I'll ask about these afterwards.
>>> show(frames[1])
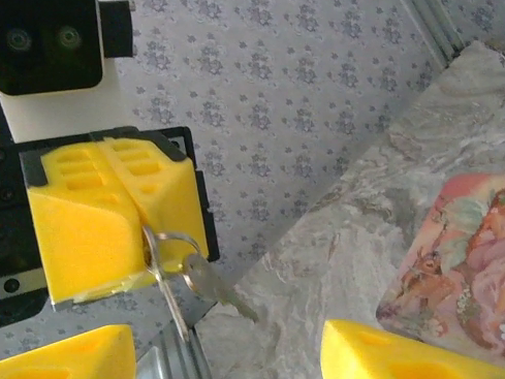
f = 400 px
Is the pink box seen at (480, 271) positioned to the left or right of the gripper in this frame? right
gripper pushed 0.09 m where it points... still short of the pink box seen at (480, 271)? yes
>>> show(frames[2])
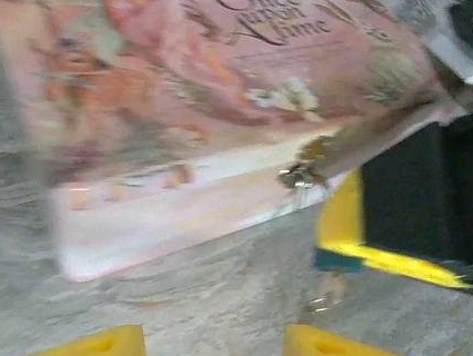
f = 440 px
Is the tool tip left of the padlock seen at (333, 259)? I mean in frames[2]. yes
